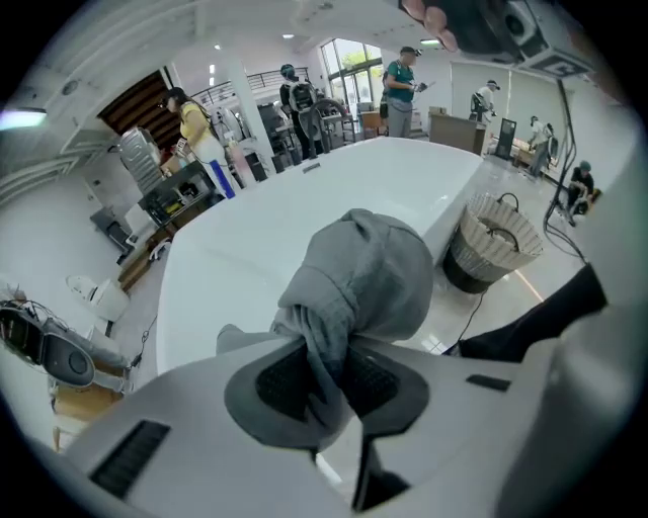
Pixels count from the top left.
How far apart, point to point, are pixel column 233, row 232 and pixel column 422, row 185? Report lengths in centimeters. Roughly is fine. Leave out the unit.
122
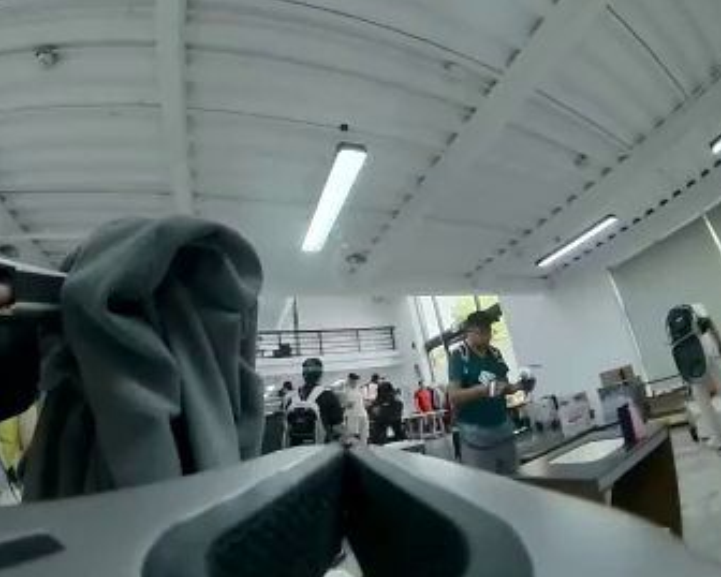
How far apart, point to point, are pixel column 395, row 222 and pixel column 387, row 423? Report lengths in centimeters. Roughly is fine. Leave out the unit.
327
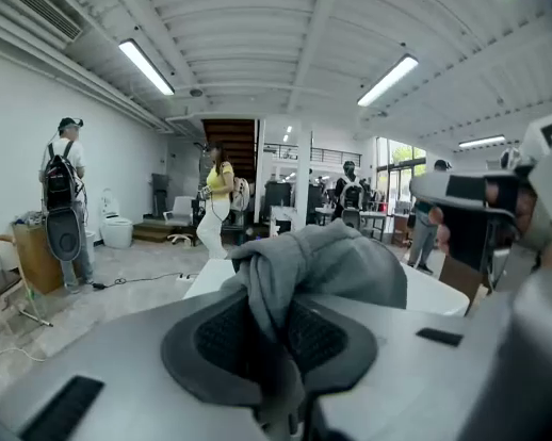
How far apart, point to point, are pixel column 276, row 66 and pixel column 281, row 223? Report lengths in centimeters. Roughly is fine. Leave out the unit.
257
